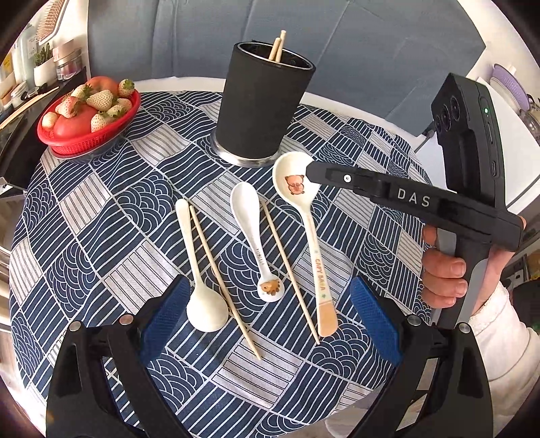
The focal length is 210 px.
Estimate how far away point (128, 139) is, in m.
0.25
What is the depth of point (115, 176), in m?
0.22
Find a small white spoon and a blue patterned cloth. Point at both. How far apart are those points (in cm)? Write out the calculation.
Small white spoon: pixel (244, 198), depth ≈ 24.4 cm
Blue patterned cloth: pixel (98, 245), depth ≈ 17.7 cm
Difference in the image plane ≈ 17.5 cm
Depth difference = 24.4 - 17.7 = 6.7 cm
Straight-line distance = sqrt(difference in the image plane^2 + depth difference^2) = sqrt(17.5^2 + 6.7^2) = 18.7 cm
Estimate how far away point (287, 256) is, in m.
0.25
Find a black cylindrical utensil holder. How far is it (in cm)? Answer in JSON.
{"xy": [263, 92], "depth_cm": 20.2}
